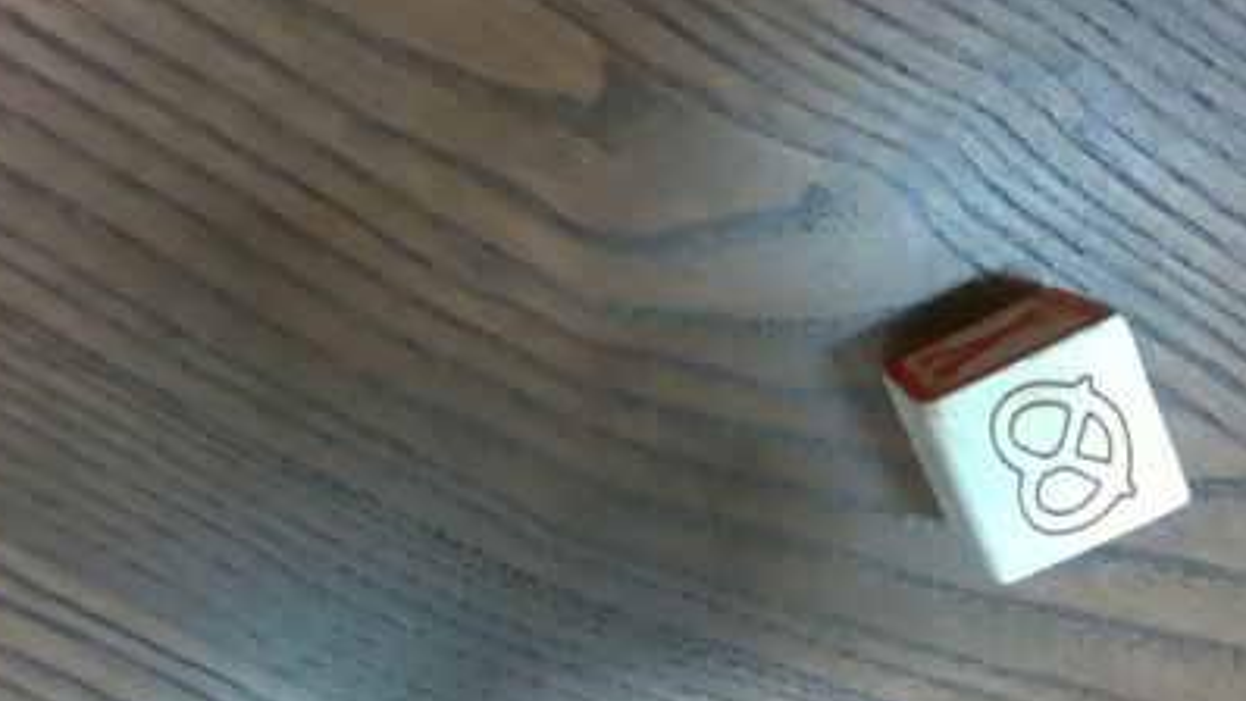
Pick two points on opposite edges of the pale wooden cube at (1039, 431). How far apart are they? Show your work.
Physical span ≈ 3.1 cm
Opposite edges: (932, 479), (1146, 384)
Span in the image = √((1146 - 932)² + (479 - 384)²) = 234 px
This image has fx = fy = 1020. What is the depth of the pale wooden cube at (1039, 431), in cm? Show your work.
Distance from the camera = focal length × physical span / span in the image = 1020 × 3.1 / 234 = 13.5 cm
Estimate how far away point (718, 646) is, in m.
0.18
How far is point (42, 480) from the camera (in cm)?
17.5
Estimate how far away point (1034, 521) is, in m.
0.14
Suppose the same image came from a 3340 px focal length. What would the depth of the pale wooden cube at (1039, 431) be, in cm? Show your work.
Distance from the camera = focal length × physical span / span in the image = 3340 × 3.1 / 234 = 44.2 cm
